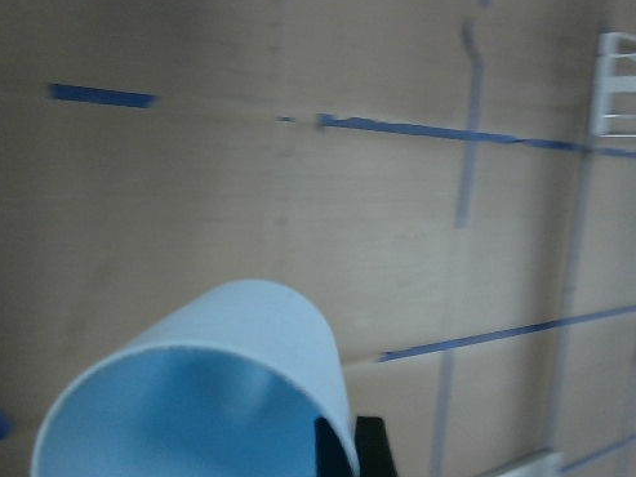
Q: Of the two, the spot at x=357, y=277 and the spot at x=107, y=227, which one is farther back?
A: Between the spot at x=357, y=277 and the spot at x=107, y=227, the one lying at greater depth is the spot at x=357, y=277.
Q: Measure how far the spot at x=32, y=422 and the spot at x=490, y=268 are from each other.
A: Going straight from the spot at x=32, y=422 to the spot at x=490, y=268 covers 51.4 centimeters.
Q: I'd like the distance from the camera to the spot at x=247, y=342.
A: The depth of the spot at x=247, y=342 is 14.7 centimeters.
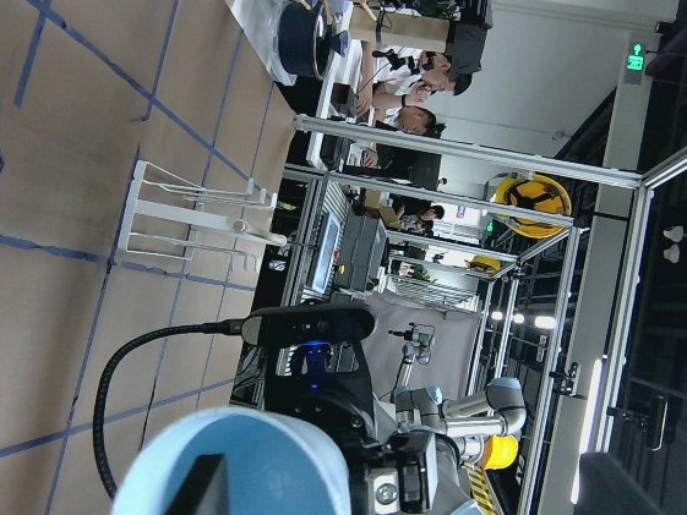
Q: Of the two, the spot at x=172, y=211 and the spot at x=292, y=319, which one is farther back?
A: Between the spot at x=172, y=211 and the spot at x=292, y=319, the one lying at greater depth is the spot at x=172, y=211.
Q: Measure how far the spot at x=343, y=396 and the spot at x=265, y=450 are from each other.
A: Going straight from the spot at x=343, y=396 to the spot at x=265, y=450 covers 15.1 centimeters.
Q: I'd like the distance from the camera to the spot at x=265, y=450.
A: The depth of the spot at x=265, y=450 is 18.9 centimeters.
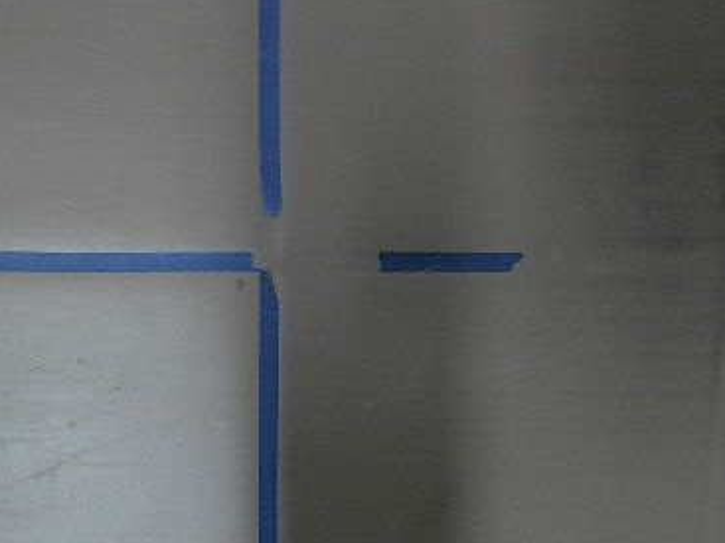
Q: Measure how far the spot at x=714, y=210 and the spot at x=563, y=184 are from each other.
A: Going straight from the spot at x=714, y=210 to the spot at x=563, y=184 covers 8.0 centimeters.
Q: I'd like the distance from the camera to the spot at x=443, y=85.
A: The depth of the spot at x=443, y=85 is 46.5 centimeters.
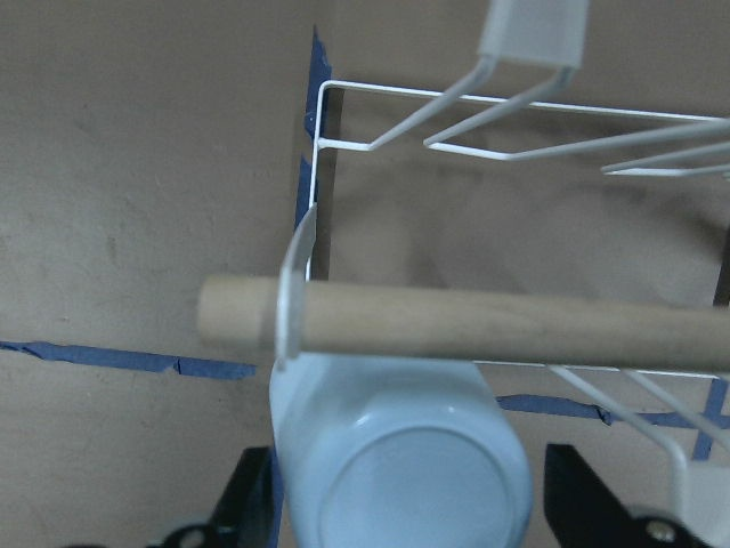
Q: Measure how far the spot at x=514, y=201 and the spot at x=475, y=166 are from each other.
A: Going straight from the spot at x=514, y=201 to the spot at x=475, y=166 covers 2.7 centimeters.
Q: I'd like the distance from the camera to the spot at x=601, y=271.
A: The depth of the spot at x=601, y=271 is 27.6 centimeters.
